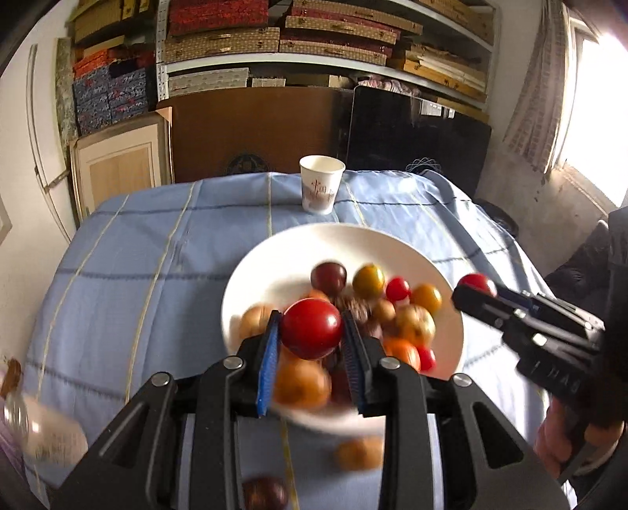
(1) In terms of actual physical length, which is longer, the paper cup or the red tomato at pixel (310, 328)?
Solution: paper cup
(2) With the red tomato at pixel (310, 328) as the reference, is the paper cup down or up on screen?
Solution: up
(3) Is the paper cup supposed to come closer to the camera or go farther from the camera to get to the red tomato at pixel (310, 328)?
Solution: closer
(4) The dark brown chestnut-like fruit at pixel (328, 277) stays put; to reach it, must the red tomato at pixel (310, 328) move farther from the camera or closer to it?
Solution: farther
(5) vertically in the picture, does the dark brown chestnut-like fruit at pixel (328, 277) go down or up to reach the paper cup?
Solution: up
